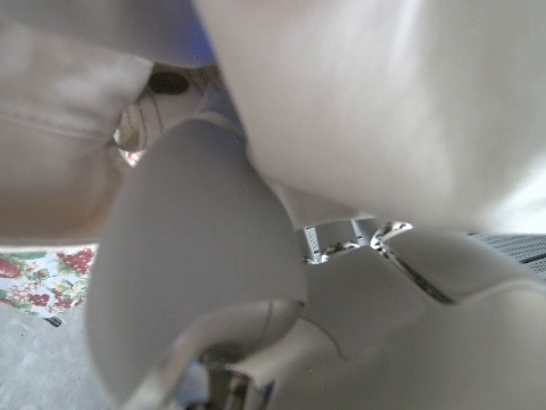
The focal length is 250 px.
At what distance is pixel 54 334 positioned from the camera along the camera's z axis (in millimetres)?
860

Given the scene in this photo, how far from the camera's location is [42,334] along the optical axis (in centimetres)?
82.0

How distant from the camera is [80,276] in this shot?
68.5cm

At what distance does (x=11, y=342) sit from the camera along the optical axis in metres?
0.73

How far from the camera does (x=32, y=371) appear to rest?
2.478 feet

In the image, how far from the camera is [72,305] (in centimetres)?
75.2

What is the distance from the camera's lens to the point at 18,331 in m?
0.75

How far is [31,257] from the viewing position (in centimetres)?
63.1

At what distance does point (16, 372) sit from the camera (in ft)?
2.34
